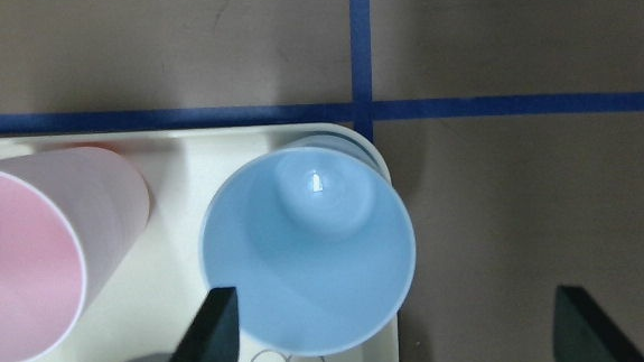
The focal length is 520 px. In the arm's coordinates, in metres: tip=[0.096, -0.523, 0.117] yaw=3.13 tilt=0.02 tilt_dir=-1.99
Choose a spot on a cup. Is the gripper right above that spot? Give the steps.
Cup: at (73, 203)
Where the gripper would land: (394, 254)
Offset right in the picture ~ -0.119 m
Offset up in the picture ~ 0.022 m
Picture right, in the arm's axes = (cos(yaw), sin(yaw)) = (cos(3.13), sin(3.13)) = (-1.000, 0.012)
Picture up, in the arm's axes = (-sin(yaw), cos(yaw)) = (-0.012, -1.000)
Move = offset right * picture right + offset up * picture up = -0.119 * (-1.000, 0.012) + 0.022 * (-0.012, -1.000) = (0.119, -0.023) m
Target = tip + move = (0.096, -0.523) + (0.119, -0.023) = (0.215, -0.546) m
Length of the move = sqrt(0.119**2 + (-0.023)**2) = 0.121 m
Lined up (within 0.02 m)? 0.121 >= 0.02, so no
